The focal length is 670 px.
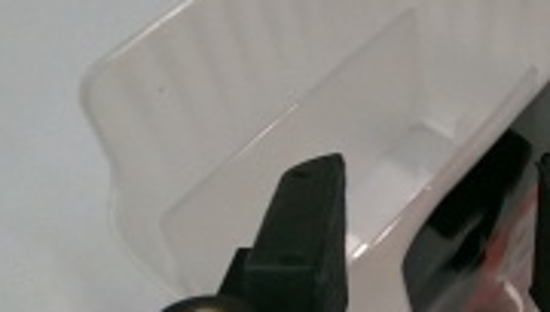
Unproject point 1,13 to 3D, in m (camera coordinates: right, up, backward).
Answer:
(-0.145, 0.077, -0.388)

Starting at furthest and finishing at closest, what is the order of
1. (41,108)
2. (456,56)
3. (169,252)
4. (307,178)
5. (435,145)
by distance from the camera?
(41,108)
(435,145)
(456,56)
(169,252)
(307,178)

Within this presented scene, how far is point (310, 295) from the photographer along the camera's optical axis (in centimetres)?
7.2

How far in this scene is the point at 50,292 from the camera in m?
0.273

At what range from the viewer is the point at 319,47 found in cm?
26.9

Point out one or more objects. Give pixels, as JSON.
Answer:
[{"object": "red-and-black packet", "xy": [536, 175]}]

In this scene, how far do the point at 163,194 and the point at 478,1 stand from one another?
0.130 m

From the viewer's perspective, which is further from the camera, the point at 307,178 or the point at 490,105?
the point at 490,105

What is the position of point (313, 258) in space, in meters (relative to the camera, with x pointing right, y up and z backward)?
(0.004, -0.011, -0.073)

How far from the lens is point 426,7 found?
25.1 centimetres

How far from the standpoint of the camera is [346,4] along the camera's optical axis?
10.41 inches

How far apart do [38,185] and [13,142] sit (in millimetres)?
31

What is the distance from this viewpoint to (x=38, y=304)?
27.1 centimetres

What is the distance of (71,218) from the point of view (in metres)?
0.294

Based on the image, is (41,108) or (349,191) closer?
(349,191)

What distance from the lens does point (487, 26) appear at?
0.234 m

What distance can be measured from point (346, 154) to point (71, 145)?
13.2 centimetres
